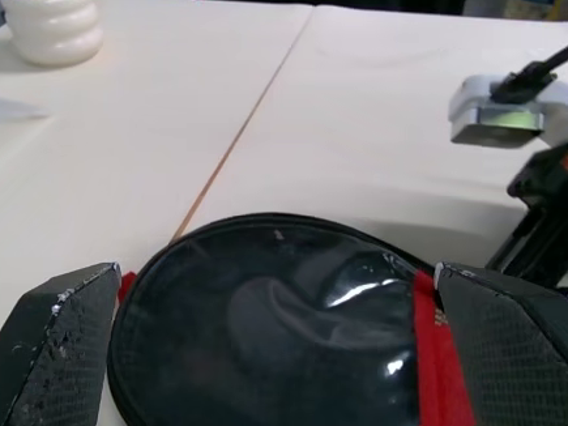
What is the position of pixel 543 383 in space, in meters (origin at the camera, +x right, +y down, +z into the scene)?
(0.035, 0.023, 0.071)

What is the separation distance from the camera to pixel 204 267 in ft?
0.970

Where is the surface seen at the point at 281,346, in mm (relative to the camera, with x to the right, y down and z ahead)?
(-2, 69, 263)

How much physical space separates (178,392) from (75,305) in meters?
0.182

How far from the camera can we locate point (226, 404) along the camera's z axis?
0.237 metres

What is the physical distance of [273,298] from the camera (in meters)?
0.286

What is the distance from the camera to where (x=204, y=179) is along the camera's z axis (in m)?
0.398

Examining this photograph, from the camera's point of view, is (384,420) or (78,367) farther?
(384,420)

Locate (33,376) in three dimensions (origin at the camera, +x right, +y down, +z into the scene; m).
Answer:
(-0.031, 0.020, 0.060)

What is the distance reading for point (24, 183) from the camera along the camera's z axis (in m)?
0.390

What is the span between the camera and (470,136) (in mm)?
278

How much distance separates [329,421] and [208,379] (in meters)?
0.061

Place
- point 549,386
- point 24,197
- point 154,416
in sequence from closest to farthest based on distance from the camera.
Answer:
point 549,386
point 154,416
point 24,197

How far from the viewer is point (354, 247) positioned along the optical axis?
31.0 cm

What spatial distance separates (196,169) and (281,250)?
136 mm

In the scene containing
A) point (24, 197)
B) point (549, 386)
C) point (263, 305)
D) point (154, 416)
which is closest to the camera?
point (549, 386)

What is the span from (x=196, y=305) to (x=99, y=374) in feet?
0.643

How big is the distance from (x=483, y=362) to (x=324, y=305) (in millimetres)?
197

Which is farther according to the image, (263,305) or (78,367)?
(263,305)

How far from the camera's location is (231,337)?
0.874 feet

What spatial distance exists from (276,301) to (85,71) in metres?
0.410

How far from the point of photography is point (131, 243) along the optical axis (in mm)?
335

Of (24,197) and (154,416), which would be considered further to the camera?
(24,197)
